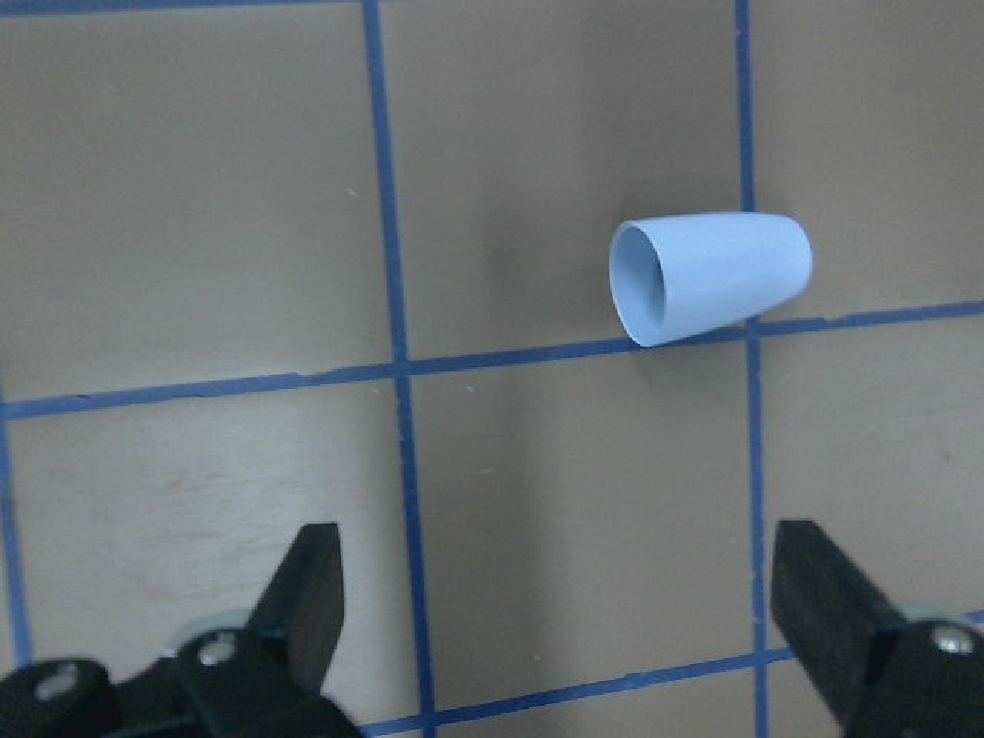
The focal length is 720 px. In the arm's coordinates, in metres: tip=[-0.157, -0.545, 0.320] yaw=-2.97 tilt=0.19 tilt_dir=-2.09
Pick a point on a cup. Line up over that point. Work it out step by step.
Cup: at (723, 274)
Going straight down, the gripper lands at: (474, 398)
Offset right in the picture ≈ 0.140 m
Offset up in the picture ≈ 0.075 m
Picture right, in the arm's axes = (cos(yaw), sin(yaw)) = (cos(-2.97), sin(-2.97)) = (-0.985, -0.171)
Picture up, in the arm's axes = (-sin(yaw), cos(yaw)) = (0.171, -0.985)
Move = offset right × picture right + offset up × picture up = 0.140 × (-0.985, -0.171) + 0.075 × (0.171, -0.985) = (-0.125, -0.098) m
Goal = tip + move = (-0.157, -0.545) + (-0.125, -0.098) = (-0.282, -0.643) m
Length of the move = √((-0.125)² + (-0.098)²) = 0.159 m
Lined up before moving (within 0.02 m)? 0.159 ≥ 0.02, so no
